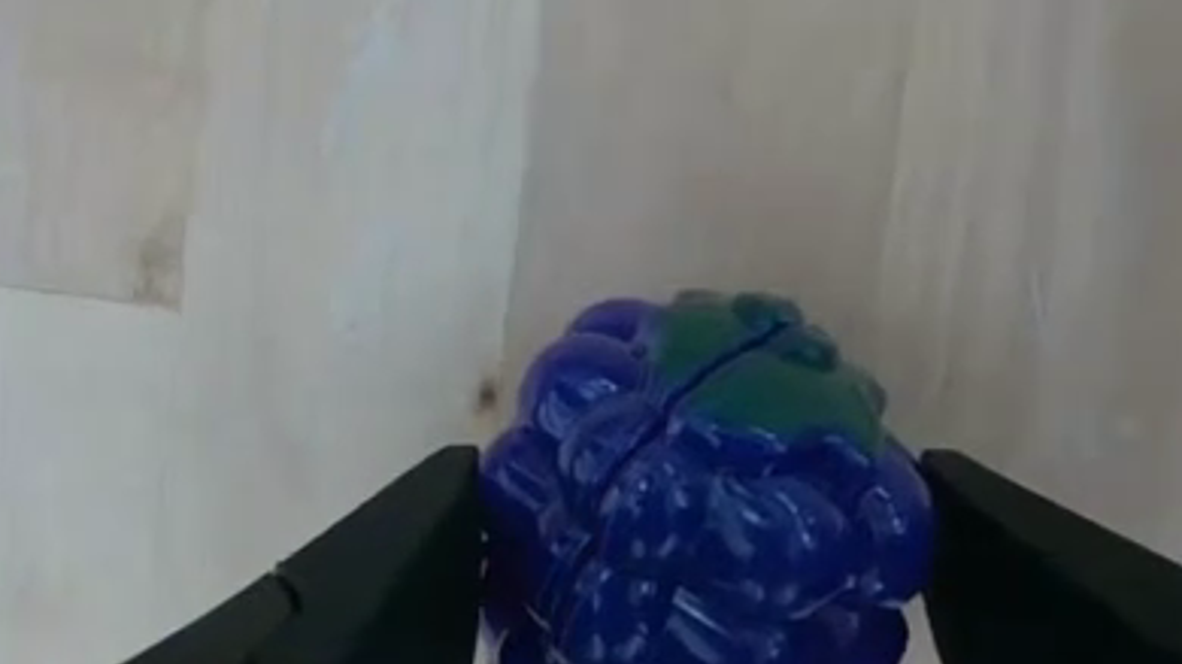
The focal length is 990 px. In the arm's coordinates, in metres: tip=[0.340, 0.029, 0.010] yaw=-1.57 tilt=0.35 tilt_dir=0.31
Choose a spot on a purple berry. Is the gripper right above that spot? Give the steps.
Purple berry: pixel (692, 574)
Going straight down, the gripper lands at: (716, 503)
Gap right in the picture: about -0.001 m
Gap up in the picture: about -0.002 m
Picture right, in the arm's axes = (cos(yaw), sin(yaw)) = (cos(-1.57), sin(-1.57)) = (0.001, -1.000)
Picture up, in the arm's axes = (-sin(yaw), cos(yaw)) = (1.000, 0.001)
Move = gap right * picture right + gap up * picture up = -0.001 * (0.001, -1.000) + (-0.002) * (1.000, 0.001) = (-0.002, 0.001) m
Goal = tip + move = (0.340, 0.029) + (-0.002, 0.001) = (0.338, 0.030) m
Distance to move = sqrt((-0.002)^2 + 0.001^2) = 0.002 m
Lined up (within 0.02 m)? 0.002 < 0.02, so yes
